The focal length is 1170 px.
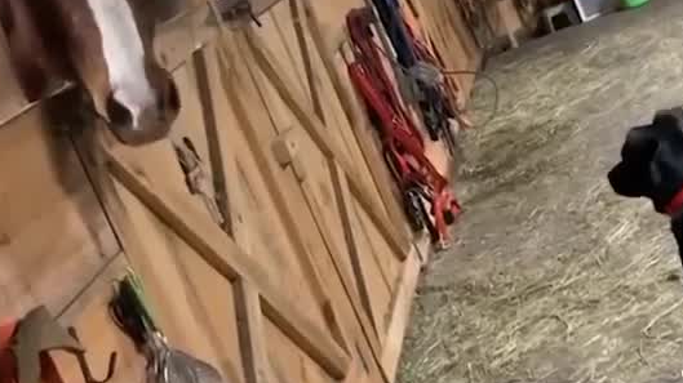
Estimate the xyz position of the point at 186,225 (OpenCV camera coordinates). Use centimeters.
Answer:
(-34, 7, 263)

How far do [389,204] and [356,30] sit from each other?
3.03 feet

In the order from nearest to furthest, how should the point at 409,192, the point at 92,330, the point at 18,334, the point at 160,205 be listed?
the point at 18,334, the point at 92,330, the point at 160,205, the point at 409,192

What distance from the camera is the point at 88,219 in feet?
7.50

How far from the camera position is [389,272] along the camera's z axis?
4.15m

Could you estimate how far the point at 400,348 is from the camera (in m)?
3.84

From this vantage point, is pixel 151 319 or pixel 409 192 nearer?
pixel 151 319

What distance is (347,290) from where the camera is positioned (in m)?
3.58

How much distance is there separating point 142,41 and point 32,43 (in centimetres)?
24

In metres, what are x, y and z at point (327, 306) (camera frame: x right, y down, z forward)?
(-0.04, 0.33, 3.35)

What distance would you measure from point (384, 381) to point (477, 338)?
32 cm

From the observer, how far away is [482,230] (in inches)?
181

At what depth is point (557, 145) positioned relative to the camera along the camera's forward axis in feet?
17.2

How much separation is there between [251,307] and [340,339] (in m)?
0.61

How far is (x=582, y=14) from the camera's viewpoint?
8301 millimetres

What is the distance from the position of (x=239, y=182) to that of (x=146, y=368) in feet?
3.20

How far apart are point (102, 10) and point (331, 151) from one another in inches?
71.2

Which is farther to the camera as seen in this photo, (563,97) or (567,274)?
(563,97)

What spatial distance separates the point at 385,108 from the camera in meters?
4.66

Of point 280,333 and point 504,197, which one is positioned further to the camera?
point 504,197

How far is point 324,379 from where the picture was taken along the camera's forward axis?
10.4ft

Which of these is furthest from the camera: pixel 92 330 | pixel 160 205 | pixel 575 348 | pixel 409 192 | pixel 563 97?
pixel 563 97

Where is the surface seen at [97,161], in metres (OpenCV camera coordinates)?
(-0.48, -0.06, 2.38)
